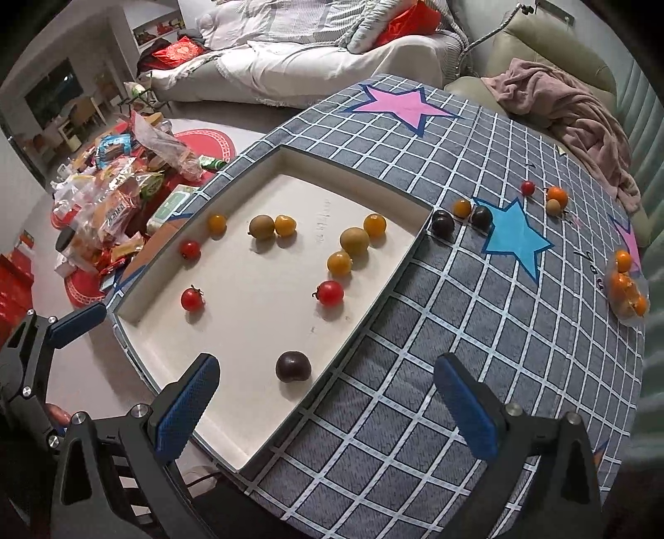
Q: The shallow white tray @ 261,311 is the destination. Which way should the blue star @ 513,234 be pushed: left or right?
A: left
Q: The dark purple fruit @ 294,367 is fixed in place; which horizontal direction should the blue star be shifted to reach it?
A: left
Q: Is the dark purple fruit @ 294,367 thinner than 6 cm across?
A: yes
